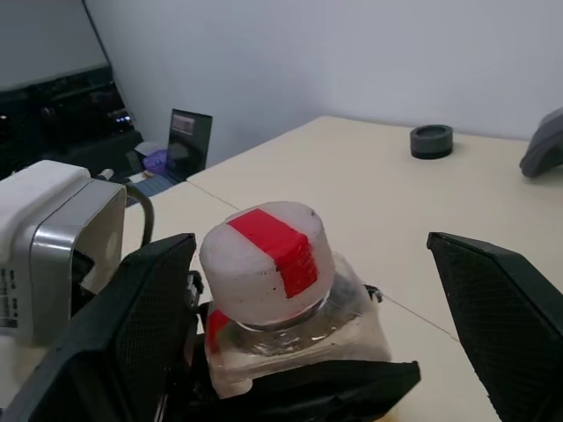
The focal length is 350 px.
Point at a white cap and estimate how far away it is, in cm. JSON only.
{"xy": [266, 258], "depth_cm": 8.7}
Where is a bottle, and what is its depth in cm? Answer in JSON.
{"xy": [290, 308], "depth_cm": 9.4}
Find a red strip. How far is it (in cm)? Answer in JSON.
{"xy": [288, 246], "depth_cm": 8.8}
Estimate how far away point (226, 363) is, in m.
0.102
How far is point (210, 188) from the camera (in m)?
0.639
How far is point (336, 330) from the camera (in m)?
0.102
